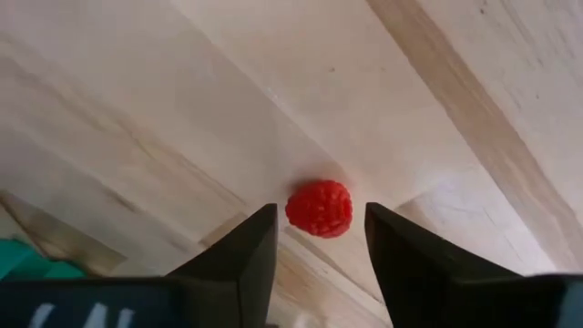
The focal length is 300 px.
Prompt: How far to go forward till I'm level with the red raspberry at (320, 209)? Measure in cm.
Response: 0.7

